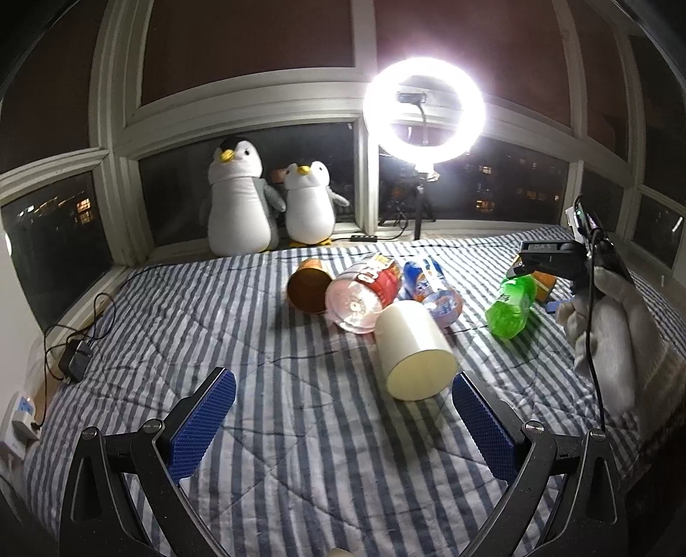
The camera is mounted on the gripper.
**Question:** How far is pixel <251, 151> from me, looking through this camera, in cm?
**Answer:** 51.3 centimeters

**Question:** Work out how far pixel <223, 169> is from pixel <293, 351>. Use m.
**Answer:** 0.438 meters

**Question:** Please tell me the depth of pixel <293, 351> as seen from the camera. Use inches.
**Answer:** 12.9 inches

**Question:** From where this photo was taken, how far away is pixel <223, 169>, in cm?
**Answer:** 49.6 centimeters

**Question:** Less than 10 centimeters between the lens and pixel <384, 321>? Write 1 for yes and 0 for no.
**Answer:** 0

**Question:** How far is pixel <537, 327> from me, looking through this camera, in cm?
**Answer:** 33.8 centimeters

